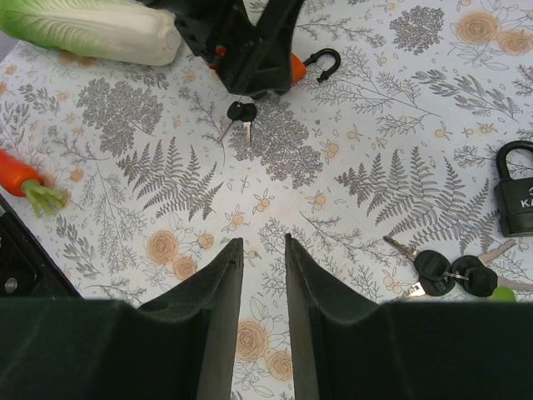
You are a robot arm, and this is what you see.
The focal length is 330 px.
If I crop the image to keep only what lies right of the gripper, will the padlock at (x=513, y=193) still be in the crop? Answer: yes
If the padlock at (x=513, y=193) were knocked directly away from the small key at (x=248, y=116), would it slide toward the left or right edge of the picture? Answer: right
